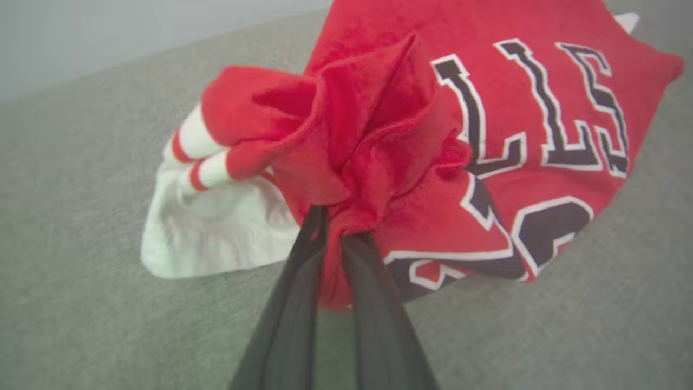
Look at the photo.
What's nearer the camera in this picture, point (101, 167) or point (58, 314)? Point (58, 314).
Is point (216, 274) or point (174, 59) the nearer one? Point (216, 274).
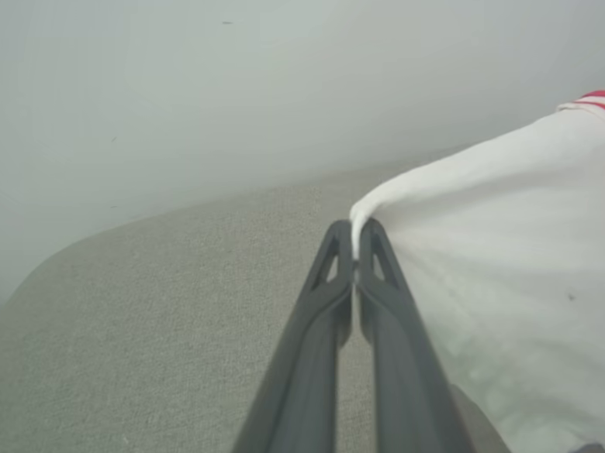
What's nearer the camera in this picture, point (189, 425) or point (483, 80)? Point (189, 425).
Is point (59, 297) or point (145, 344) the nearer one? Point (145, 344).
